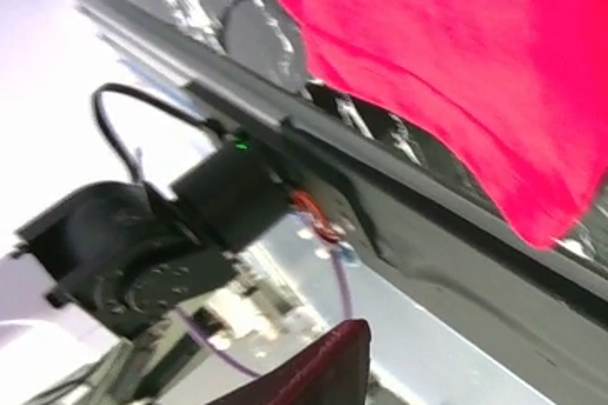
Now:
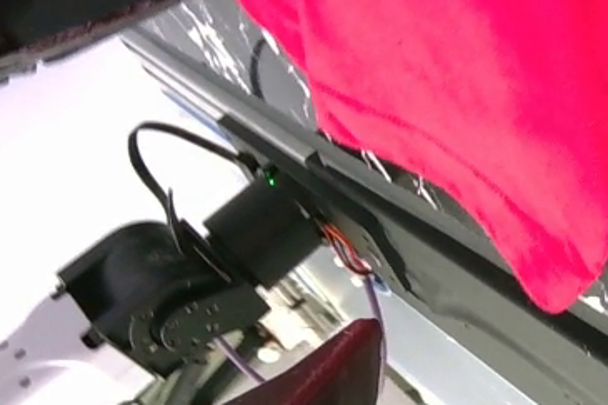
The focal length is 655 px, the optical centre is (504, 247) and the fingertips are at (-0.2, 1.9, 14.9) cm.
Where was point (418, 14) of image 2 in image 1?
out of view
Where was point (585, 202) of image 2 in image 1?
[576, 131]
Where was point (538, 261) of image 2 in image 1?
[524, 197]
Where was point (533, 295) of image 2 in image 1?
[518, 234]
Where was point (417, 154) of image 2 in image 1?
[407, 98]
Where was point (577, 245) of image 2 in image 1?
[564, 178]
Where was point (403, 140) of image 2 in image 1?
[394, 84]
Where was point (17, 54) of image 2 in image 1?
out of view
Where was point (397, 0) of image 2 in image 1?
out of view
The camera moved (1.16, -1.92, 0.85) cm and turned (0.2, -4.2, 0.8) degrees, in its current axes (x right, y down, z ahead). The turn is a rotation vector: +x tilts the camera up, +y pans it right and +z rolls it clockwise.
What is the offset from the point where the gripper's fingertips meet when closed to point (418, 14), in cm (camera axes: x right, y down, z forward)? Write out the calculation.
Match in image 1: out of view, so can't triangulate
Estimated depth ≈ 16.4 cm
Right of the camera = (x − centre x) × depth / focal length = (418 − 504) × 16.4 / 655 = -2.2 cm
Down from the camera = (y − centre y) × depth / focal length = (14 − 247) × 16.4 / 655 = -5.8 cm
Offset = (right, down, depth) − fingertips = (-2.2, -5.8, 16.4) − (-0.2, 1.9, 14.9) = (-2.0, -7.7, 1.5) cm
Between the fingers? no
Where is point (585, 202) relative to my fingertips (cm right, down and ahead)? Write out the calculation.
Match in image 1: (576, 131)
Lens distortion: small
Without the rotation = (576, 131) rotated by (-0.2, 4.2, -0.8) degrees = (623, 131)
Parallax in y = 131 − 202 = -71 px
Pixels from centre = 131 − 247 = -116 px
Depth = (focal length × move down − pixels from centre × move ahead) / parallax = (655 × (-1.92) − (-116) × 0.85) / (-71) = (-1257.6 − (-98.6)) / (-71) = -1159 / (-71) = 16.3 cm
Right of the camera = (x − centre x) × depth / focal length = (585 − 504) × 16.3 / 655 = 2.0 cm
Down from the camera = (y − centre y) × depth / focal length = (202 − 247) × 16.3 / 655 = -1.1 cm
Offset = (right, down, depth) − fingertips = (2.0, -1.1, 16.3) − (-0.2, 1.9, 14.9) = (2.2, -3.0, 1.4) cm
Between the fingers? no
